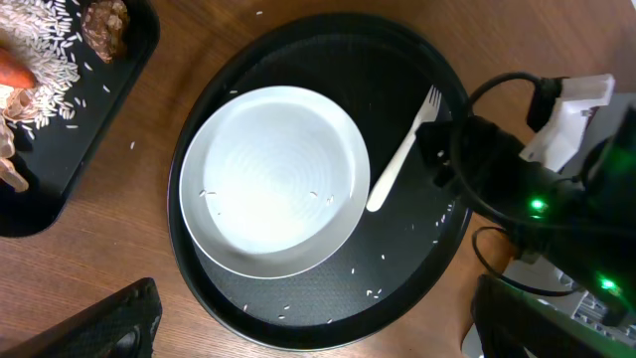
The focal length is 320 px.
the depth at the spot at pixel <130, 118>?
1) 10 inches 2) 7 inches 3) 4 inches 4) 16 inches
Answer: 1
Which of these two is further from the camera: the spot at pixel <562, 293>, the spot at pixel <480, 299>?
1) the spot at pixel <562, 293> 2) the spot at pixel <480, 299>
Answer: 1
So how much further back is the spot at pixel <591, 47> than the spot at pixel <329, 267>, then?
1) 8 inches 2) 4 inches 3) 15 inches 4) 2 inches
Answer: 2
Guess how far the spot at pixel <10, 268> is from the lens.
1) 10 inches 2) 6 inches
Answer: 1
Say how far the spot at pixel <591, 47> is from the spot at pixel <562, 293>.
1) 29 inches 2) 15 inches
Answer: 2
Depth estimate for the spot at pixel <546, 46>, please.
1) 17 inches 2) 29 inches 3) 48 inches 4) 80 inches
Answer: 1
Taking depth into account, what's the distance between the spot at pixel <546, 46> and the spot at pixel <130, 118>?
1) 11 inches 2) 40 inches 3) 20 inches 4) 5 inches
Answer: 3
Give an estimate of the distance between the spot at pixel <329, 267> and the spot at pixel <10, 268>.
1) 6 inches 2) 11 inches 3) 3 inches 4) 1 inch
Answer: 2
